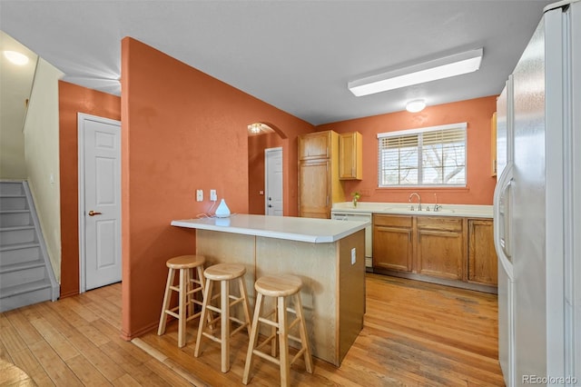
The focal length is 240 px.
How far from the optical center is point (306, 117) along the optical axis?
4.47 meters

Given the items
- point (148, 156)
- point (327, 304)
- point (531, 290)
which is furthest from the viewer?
point (148, 156)

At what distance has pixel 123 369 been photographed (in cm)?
168

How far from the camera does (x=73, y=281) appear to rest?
2.87 m

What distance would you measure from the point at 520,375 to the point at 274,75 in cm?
308

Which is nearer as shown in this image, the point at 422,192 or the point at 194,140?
the point at 194,140

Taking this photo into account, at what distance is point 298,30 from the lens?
200 centimetres

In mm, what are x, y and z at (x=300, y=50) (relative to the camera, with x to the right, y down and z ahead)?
(99, -1362, 2295)

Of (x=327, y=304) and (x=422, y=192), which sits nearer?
(x=327, y=304)

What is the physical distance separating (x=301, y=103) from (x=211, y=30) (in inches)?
74.8

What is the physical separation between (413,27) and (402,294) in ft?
8.91

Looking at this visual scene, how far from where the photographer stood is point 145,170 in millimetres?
2129

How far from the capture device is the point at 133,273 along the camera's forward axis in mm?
2049

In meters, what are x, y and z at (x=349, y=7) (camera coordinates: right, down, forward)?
(0.42, -1.35, 1.75)

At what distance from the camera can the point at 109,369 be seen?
168 cm

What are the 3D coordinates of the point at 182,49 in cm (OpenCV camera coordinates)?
(-101, -135, 227)

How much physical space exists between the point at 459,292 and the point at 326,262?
7.46 ft

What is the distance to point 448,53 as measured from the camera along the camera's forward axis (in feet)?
7.55

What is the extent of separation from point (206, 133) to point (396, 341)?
2699 mm

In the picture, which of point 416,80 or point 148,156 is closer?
point 148,156

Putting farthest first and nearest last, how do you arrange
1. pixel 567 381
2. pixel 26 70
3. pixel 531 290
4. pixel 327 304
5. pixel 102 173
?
pixel 26 70
pixel 102 173
pixel 327 304
pixel 531 290
pixel 567 381

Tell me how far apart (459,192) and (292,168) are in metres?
2.65

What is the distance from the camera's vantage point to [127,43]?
2.05 metres
